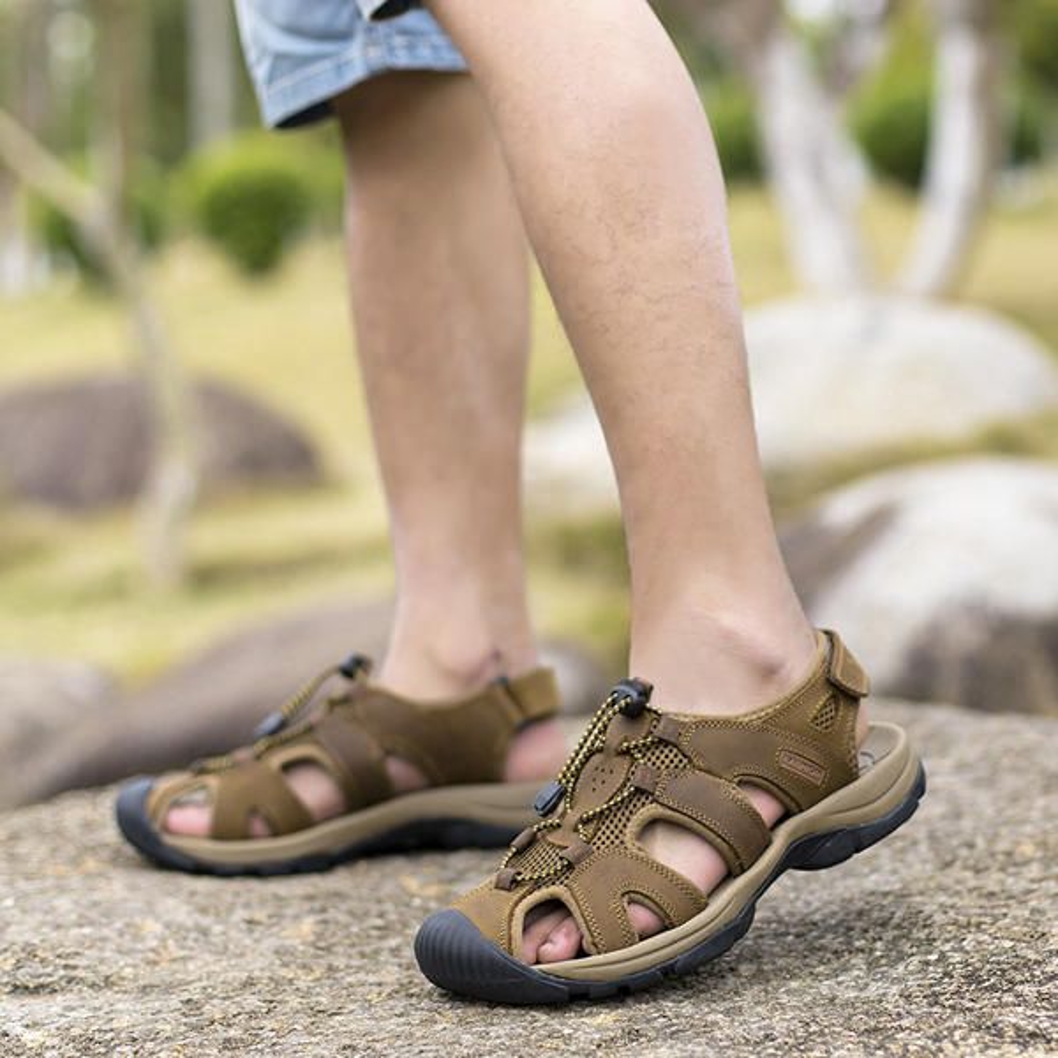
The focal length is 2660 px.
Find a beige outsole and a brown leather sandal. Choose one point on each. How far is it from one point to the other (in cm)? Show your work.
Beige outsole: pixel (746, 886), depth: about 132.6 cm
Brown leather sandal: pixel (697, 801), depth: about 132.3 cm
Offset in the image plane: about 4.9 cm
Depth offset = 132.6 - 132.3 = 0.3 cm
Distance = sqrt(offset in the image plane^2 + depth offset^2) = sqrt(4.9^2 + 0.3^2) = 4.9 cm
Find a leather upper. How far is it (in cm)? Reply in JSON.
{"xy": [364, 753], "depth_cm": 158.5}
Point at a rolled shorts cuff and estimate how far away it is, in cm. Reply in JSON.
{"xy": [351, 73], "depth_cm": 154.4}
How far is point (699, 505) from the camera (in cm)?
133.1
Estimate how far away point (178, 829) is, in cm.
159.3
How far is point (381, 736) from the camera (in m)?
1.590
